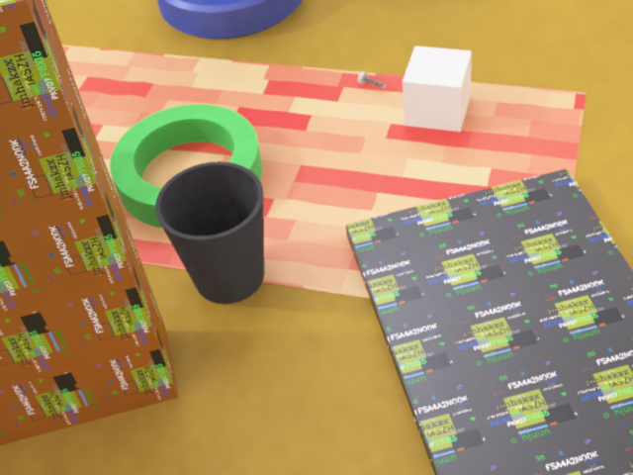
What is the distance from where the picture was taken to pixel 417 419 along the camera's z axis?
1.798 ft

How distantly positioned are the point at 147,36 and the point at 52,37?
0.434 metres

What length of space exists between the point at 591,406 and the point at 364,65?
0.366 metres

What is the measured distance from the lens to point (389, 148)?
72.0cm

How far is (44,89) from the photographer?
0.408 metres

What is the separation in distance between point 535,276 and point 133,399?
10.39 inches

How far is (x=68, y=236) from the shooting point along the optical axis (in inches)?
18.53

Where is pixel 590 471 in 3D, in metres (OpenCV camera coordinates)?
(0.148, 0.127, 0.514)

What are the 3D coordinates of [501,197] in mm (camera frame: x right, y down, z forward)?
(128, -28, 658)

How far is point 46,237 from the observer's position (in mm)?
468

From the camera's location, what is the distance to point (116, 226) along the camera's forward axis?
0.489 m

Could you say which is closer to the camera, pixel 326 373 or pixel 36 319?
pixel 36 319

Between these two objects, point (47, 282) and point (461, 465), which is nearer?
point (47, 282)

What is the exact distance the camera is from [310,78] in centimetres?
78.7

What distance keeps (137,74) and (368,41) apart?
0.200m

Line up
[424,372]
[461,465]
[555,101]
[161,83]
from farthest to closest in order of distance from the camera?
[161,83] > [555,101] > [424,372] > [461,465]

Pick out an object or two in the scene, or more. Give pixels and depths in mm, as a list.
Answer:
- block (437, 88): 699 mm

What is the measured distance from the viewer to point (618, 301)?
588 millimetres
